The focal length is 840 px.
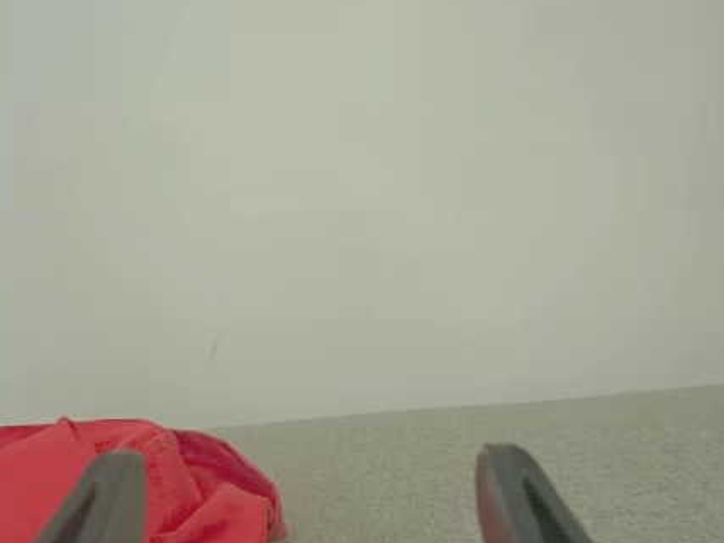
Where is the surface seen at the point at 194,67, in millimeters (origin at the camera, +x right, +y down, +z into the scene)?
(-116, -138, 617)

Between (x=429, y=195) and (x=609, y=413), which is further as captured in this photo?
(x=429, y=195)

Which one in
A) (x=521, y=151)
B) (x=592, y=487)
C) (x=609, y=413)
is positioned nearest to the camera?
(x=592, y=487)

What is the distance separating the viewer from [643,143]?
62.1cm

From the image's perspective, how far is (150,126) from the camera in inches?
24.60

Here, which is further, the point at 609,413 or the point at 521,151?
the point at 521,151

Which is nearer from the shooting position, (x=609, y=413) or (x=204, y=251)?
(x=609, y=413)

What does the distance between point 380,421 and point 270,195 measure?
0.23 metres

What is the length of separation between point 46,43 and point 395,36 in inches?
9.51

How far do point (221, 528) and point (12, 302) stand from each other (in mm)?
437

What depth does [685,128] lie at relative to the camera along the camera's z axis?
0.62 meters

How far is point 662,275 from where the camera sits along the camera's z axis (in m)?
0.64

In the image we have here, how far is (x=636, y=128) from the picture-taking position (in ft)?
2.03

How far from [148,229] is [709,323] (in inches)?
16.92

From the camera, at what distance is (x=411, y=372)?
2.155 ft

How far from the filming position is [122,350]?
0.66 m

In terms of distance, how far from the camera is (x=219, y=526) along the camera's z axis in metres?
0.28

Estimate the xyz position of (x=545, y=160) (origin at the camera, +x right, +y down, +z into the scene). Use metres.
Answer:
(0.130, -0.076, 0.624)

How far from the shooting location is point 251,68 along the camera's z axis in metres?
0.62

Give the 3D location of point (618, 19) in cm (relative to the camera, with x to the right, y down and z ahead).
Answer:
(17.1, -16.4, 60.5)

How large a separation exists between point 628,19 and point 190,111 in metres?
0.30

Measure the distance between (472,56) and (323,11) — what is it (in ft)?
0.35

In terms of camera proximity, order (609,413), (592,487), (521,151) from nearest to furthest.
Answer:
1. (592,487)
2. (609,413)
3. (521,151)
